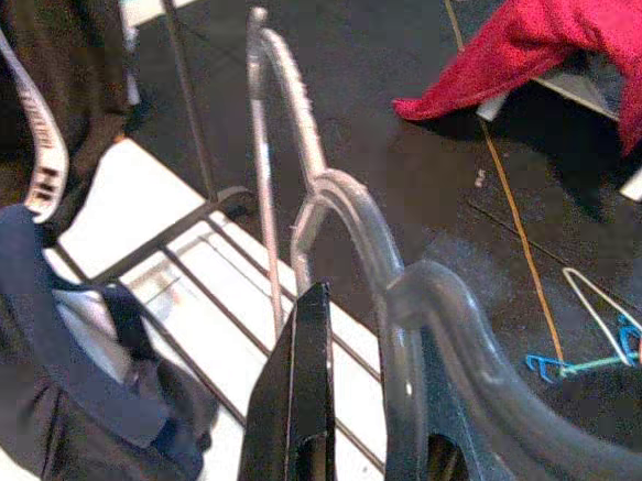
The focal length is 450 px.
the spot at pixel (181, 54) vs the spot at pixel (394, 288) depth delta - 56.5 cm
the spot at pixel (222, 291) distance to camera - 95.0 cm
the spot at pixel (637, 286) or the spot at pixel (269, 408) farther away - the spot at pixel (637, 286)
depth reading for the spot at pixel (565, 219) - 113.5 cm
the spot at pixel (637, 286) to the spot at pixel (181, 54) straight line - 108.3 cm
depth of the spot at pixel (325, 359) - 8.2 cm
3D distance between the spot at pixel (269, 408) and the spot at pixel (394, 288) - 2.9 cm
